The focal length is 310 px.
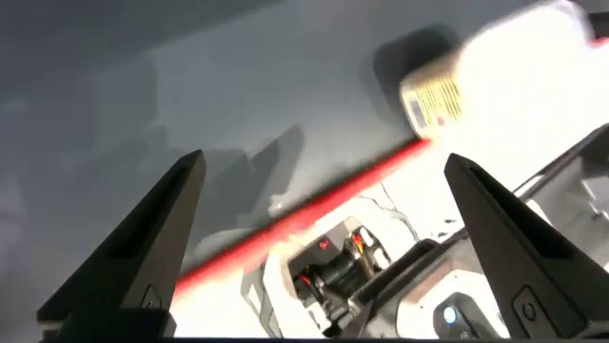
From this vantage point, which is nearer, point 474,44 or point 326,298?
point 474,44

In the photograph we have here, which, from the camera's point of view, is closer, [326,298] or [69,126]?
[69,126]

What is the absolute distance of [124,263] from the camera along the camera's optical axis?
0.075 metres

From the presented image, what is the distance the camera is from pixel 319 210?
24.0cm

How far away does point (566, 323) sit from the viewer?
0.233 ft

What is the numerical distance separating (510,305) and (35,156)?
25.2 cm

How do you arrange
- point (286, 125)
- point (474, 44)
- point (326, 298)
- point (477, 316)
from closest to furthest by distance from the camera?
1. point (474, 44)
2. point (286, 125)
3. point (477, 316)
4. point (326, 298)

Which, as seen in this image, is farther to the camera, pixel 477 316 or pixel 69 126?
pixel 477 316

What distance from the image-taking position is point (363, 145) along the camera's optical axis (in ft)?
0.813

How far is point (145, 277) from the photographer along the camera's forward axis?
0.076 m

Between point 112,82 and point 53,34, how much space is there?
1.68 inches

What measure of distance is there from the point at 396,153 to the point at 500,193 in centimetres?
15.6

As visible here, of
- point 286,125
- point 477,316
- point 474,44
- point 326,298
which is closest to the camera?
point 474,44

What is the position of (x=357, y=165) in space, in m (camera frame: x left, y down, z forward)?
(-0.044, -0.009, 0.247)

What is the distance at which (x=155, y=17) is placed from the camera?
207 mm

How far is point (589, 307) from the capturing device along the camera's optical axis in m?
0.069

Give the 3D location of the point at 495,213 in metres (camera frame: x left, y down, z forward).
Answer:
(-0.061, 0.012, 0.097)

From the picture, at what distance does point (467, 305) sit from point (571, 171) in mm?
248

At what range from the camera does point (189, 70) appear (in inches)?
8.39

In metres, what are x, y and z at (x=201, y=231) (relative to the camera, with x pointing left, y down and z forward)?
(0.070, 0.038, 0.215)

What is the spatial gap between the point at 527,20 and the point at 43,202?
327 millimetres

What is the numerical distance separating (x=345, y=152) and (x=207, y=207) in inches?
4.38

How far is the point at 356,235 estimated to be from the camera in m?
1.047
